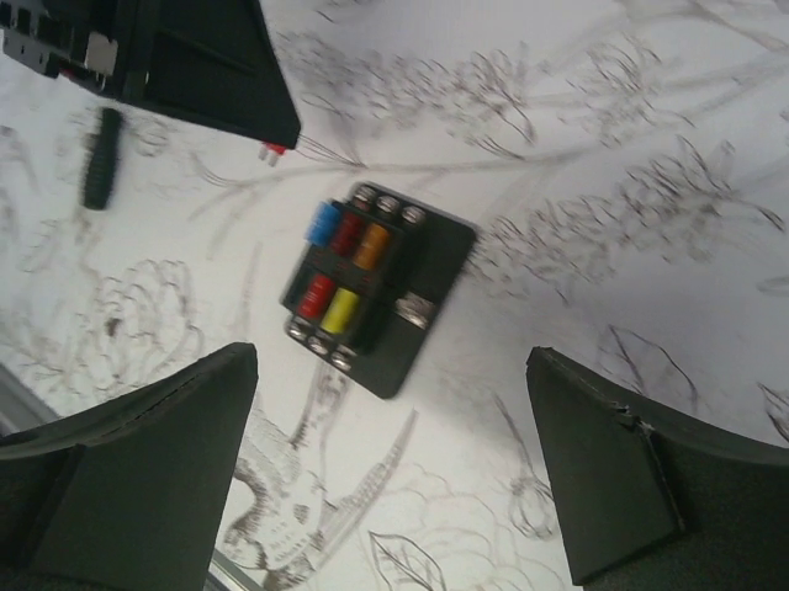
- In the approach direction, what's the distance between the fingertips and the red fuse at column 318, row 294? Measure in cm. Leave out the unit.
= 5.5
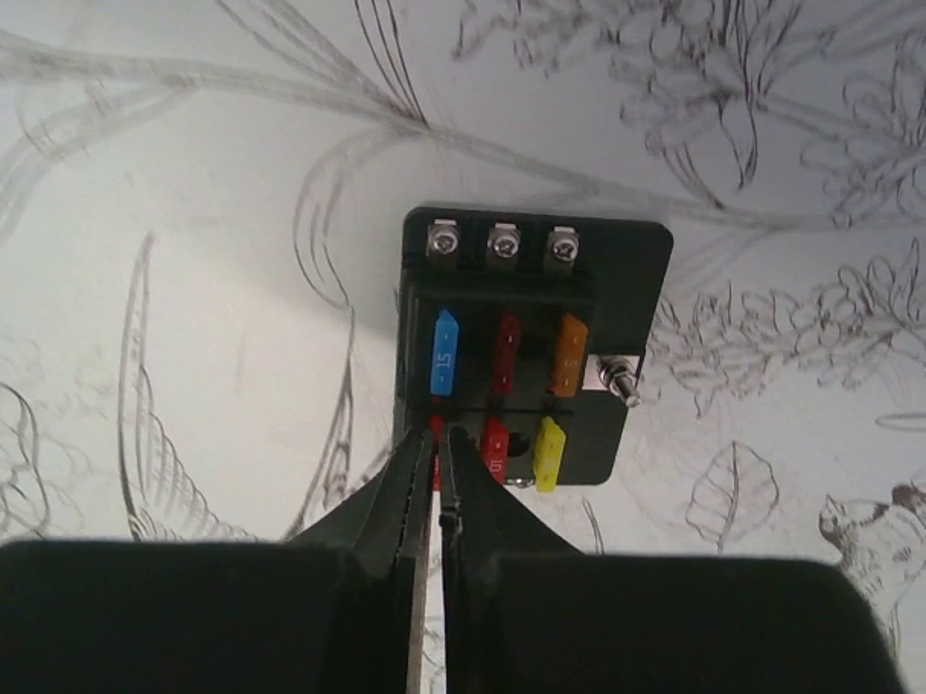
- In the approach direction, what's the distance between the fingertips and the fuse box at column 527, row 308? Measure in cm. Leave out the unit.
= 2.5
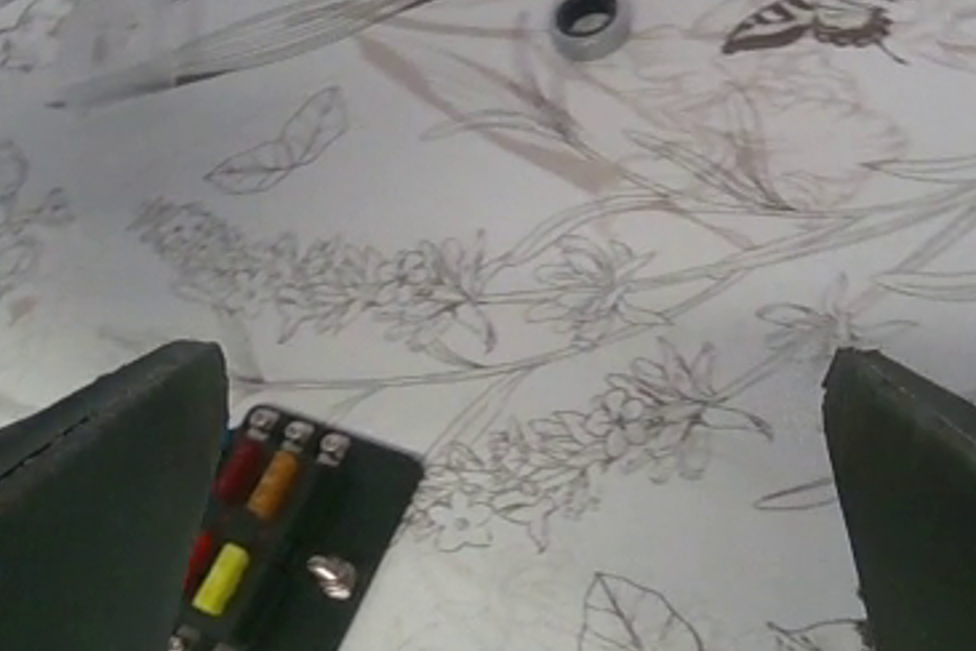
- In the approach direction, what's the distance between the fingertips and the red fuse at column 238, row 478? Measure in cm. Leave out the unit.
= 6.8
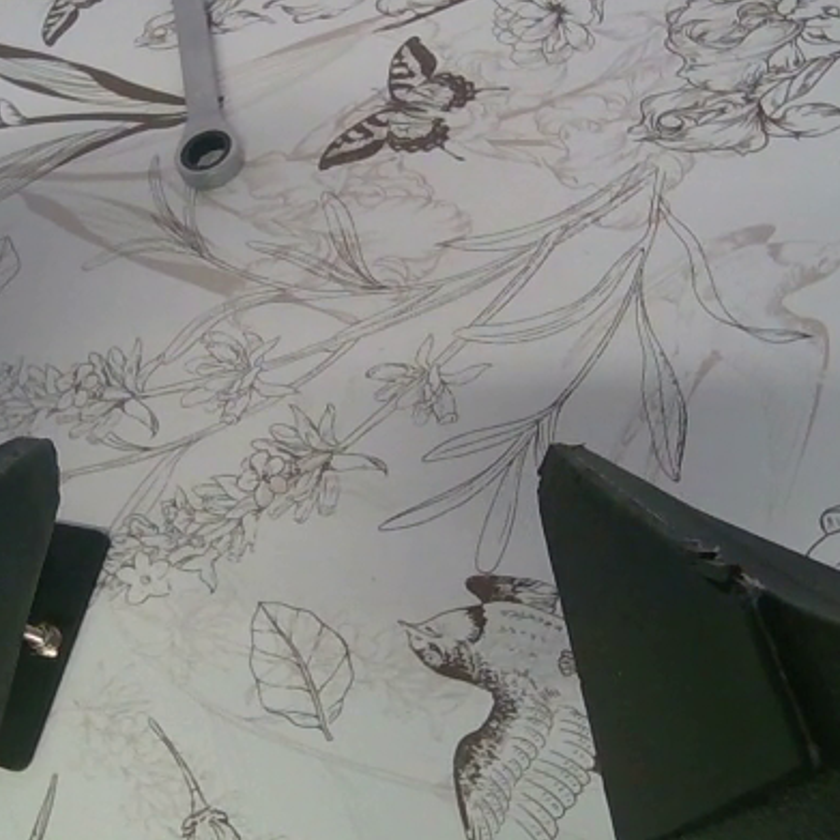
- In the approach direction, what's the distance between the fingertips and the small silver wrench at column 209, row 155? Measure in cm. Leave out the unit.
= 26.2
